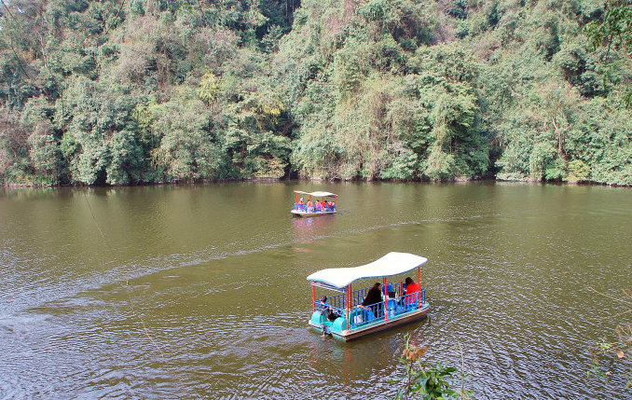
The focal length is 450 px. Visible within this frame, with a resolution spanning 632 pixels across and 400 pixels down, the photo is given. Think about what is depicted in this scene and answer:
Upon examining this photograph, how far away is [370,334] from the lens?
14.7m

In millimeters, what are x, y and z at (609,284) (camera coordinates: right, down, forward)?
(12247, 3544, 18969)

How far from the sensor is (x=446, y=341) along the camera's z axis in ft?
46.9

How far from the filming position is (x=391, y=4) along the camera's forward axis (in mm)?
63812

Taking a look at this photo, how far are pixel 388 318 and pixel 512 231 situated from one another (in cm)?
1742

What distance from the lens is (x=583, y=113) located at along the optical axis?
55.7 m

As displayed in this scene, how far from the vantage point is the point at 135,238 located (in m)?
28.2

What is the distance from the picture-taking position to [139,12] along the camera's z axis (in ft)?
238

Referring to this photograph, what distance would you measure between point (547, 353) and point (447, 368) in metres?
9.22

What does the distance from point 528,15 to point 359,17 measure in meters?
26.2

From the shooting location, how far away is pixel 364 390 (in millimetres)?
11789

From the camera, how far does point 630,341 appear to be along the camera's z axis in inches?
270

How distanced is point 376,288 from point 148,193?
41.1 m

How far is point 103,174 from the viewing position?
60.9m

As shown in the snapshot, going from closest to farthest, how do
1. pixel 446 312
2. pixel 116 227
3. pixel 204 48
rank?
pixel 446 312 < pixel 116 227 < pixel 204 48

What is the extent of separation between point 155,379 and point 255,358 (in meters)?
2.81

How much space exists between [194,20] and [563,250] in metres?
64.4

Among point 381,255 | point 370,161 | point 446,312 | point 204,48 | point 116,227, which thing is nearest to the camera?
point 446,312

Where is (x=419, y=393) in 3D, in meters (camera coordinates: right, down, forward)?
(1.40, 2.63, 6.18)

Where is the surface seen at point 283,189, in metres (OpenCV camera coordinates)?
(-3.80, -1.21, 53.72)

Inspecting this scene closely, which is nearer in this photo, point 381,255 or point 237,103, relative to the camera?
point 381,255

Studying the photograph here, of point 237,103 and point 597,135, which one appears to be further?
point 237,103
